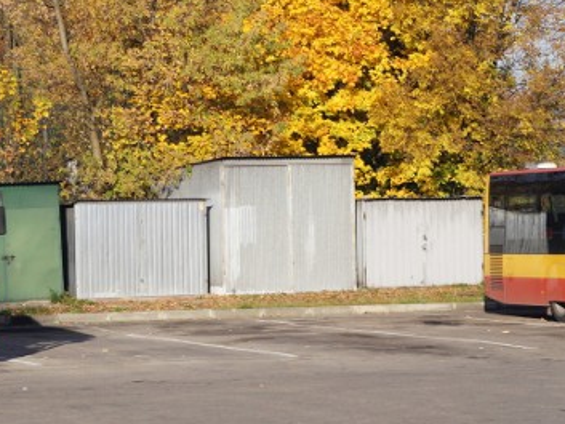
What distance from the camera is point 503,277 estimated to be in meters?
35.7

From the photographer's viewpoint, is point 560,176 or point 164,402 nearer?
point 164,402

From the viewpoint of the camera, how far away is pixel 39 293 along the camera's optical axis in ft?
132

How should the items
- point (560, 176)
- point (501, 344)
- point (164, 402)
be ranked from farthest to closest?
1. point (560, 176)
2. point (501, 344)
3. point (164, 402)

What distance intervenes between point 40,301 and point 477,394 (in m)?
23.1

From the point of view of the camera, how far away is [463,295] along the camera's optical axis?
4168 cm

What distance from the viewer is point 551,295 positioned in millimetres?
33902

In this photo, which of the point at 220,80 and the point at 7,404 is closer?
the point at 7,404

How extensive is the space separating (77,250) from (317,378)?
21.0 meters

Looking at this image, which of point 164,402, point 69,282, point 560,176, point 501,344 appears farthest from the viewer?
point 69,282

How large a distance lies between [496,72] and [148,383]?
27824mm

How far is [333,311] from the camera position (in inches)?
1501

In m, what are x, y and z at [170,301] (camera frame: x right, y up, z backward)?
(-2.58, -2.07, -39.84)

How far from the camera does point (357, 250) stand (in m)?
44.5

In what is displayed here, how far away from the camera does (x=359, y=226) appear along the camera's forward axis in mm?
44595

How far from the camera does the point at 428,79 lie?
4635 centimetres

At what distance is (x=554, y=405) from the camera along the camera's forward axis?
16791 millimetres

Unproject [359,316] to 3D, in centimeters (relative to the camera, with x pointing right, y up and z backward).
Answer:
(162, -220, -3638)

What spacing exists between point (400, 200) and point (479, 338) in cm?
1744

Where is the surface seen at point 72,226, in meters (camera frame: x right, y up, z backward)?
(-4.97, -0.35, -41.16)

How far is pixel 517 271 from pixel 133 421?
783 inches

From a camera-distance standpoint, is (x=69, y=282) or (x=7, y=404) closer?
(x=7, y=404)

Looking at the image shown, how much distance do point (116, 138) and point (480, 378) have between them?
27503 mm
